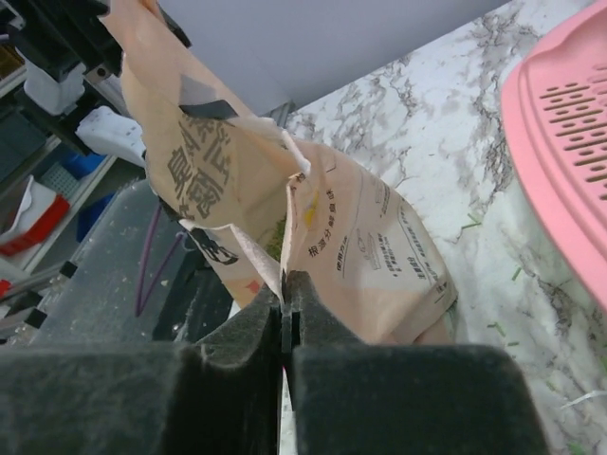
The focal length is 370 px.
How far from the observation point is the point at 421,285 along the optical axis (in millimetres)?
223

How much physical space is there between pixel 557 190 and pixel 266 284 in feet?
0.54

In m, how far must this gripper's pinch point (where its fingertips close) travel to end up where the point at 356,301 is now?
0.06

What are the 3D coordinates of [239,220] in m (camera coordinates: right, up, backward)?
(-0.031, 0.004, -0.177)

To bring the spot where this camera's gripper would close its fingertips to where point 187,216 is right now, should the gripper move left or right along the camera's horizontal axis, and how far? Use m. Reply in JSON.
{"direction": "left", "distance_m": 0.047}

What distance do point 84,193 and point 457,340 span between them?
2.38 meters

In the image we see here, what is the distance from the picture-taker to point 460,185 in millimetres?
351

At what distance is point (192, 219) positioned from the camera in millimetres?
171

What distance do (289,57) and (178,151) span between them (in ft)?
1.87

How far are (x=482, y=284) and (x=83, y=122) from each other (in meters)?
0.60

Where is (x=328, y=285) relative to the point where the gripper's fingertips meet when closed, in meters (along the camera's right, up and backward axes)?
(0.018, -0.009, -0.029)

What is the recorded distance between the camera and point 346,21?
0.60 metres

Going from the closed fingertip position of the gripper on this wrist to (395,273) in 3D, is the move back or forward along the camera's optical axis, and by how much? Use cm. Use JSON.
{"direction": "forward", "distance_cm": 6.7}

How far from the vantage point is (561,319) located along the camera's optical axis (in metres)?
0.23

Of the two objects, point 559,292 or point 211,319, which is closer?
point 559,292

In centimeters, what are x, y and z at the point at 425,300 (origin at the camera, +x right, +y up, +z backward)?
(7.3, -4.4, -22.6)

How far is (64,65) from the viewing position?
37.7 cm

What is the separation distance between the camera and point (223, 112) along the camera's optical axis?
16.0 cm

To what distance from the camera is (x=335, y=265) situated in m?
0.19

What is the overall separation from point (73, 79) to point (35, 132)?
1.86 meters

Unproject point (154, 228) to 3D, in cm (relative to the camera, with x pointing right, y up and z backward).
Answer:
(-27.9, 0.1, -68.8)

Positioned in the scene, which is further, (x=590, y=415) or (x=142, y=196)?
(x=142, y=196)

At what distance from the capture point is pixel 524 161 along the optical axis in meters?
0.22

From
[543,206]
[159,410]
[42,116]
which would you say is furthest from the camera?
[42,116]

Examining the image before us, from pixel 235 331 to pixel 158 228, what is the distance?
2.130ft

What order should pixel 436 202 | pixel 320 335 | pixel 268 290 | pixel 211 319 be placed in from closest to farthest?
1. pixel 320 335
2. pixel 268 290
3. pixel 436 202
4. pixel 211 319

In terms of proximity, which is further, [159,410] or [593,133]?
[593,133]
